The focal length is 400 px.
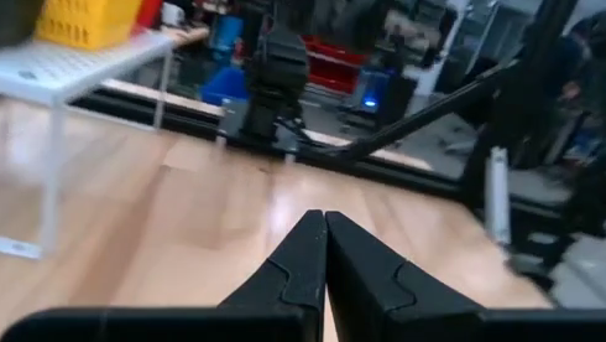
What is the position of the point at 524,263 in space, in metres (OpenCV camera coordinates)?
(0.287, 0.119, 0.528)

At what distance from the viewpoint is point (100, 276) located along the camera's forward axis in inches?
11.84

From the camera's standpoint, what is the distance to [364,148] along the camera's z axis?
636 millimetres

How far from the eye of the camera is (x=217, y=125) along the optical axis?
2.043 feet

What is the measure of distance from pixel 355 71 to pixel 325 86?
1.020ft

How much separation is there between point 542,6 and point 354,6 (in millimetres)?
412

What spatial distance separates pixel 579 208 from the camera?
0.723m

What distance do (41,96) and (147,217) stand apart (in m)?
0.168

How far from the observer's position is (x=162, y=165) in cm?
49.3

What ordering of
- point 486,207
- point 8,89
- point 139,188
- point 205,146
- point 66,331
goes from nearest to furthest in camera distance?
point 66,331 < point 8,89 < point 139,188 < point 205,146 < point 486,207

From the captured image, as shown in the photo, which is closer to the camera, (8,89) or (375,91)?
(8,89)

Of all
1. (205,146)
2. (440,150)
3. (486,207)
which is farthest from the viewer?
(440,150)

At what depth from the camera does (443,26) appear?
325mm

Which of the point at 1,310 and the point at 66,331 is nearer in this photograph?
the point at 66,331

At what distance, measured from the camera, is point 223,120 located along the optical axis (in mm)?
630

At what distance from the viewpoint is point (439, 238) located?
0.536 m

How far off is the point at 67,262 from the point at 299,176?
0.342 meters

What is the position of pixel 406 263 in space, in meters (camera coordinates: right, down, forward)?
(0.019, 0.017, 0.075)

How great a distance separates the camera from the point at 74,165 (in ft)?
1.415

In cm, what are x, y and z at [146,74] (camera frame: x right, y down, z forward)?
(-89.5, -54.8, 224.1)

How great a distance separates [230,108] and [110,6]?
1.124 ft

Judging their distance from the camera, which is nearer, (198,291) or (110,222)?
(198,291)

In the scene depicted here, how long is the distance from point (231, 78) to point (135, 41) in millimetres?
1666
